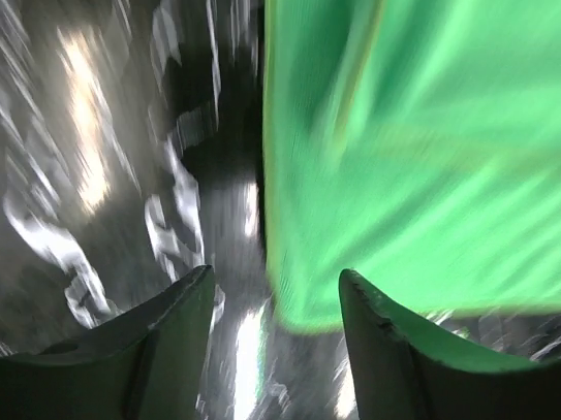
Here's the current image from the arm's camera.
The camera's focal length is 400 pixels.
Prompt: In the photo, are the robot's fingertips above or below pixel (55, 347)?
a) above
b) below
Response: a

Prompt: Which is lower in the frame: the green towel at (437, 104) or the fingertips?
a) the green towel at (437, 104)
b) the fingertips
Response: b

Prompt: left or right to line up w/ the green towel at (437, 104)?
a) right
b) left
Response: a

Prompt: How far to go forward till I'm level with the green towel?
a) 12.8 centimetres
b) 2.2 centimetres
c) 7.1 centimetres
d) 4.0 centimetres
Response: c

